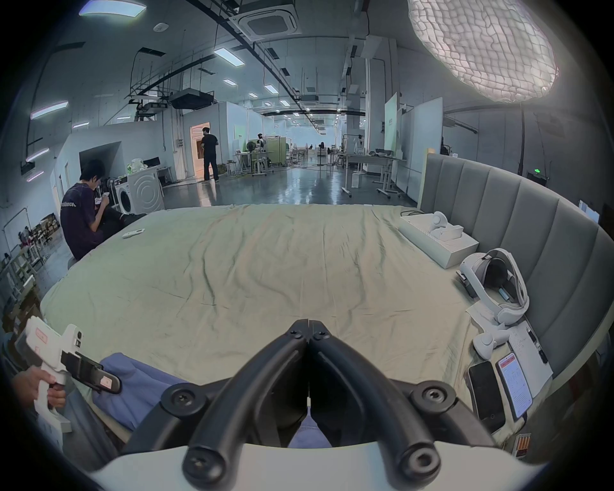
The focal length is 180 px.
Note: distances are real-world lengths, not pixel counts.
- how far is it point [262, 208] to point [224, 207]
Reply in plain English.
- Measured point to point, point [262, 208] and point [224, 207] are 0.26 metres apart.
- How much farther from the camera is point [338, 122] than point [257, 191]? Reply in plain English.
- Along the depth axis, point [338, 122] lies beyond point [257, 191] by 2.14 metres.
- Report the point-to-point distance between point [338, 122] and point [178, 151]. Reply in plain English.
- distance from point [338, 122] to point [178, 151] is roughly 6.50 metres
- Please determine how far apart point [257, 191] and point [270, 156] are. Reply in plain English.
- Between point [257, 191] and point [270, 156], the distance is 3.38 metres.
